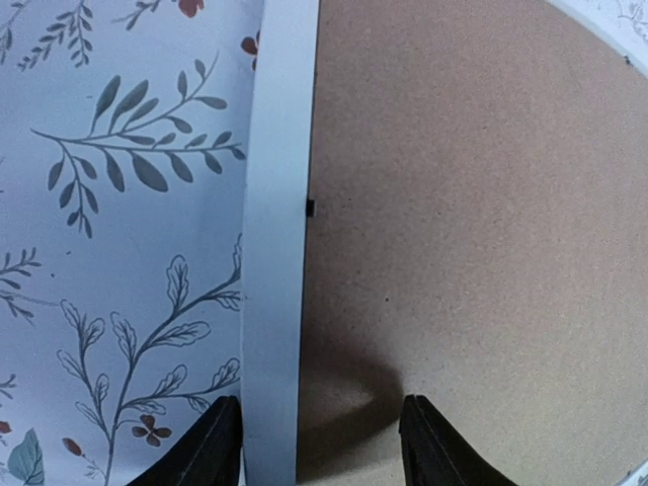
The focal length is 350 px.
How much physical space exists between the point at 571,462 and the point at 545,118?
0.162 metres

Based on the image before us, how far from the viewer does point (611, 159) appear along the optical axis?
117 mm

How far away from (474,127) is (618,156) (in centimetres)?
9.2

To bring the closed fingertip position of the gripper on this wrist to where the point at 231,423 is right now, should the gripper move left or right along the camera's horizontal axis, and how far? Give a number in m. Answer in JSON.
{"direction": "left", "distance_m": 0.024}

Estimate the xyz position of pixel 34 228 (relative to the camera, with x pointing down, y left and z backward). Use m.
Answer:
(-0.003, 0.085, -0.078)

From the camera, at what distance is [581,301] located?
0.369ft

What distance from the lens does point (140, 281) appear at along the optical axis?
88mm

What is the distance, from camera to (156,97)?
8.6 centimetres

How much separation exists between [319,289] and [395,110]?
0.057 meters

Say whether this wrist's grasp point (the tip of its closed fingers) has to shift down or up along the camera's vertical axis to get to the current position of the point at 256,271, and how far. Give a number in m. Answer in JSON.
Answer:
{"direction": "up", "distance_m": 0.043}

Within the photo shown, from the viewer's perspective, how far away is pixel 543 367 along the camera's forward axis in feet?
0.356

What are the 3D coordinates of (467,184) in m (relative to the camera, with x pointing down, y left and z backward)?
(-0.017, -0.046, -0.102)

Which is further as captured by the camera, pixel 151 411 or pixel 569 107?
pixel 569 107

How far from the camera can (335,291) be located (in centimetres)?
9.5

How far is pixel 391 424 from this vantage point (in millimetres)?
98

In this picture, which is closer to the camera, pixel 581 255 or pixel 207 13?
pixel 207 13

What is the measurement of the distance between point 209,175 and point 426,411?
87 mm

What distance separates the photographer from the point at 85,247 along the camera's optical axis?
0.083 metres

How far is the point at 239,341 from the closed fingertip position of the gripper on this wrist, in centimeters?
3.2

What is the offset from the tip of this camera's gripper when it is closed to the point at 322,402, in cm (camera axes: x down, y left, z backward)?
(-0.4, 0.0, 0.0)

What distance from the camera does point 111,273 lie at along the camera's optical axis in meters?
0.085

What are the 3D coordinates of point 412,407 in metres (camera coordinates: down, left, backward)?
(0.047, -0.025, -0.085)

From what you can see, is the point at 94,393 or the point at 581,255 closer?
the point at 94,393

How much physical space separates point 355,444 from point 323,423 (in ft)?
0.047
